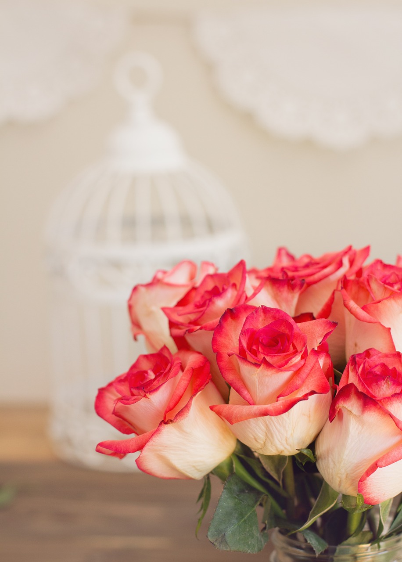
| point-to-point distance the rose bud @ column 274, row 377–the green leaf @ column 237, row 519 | 3.1 inches |
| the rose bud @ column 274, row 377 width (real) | 2.1 inches |
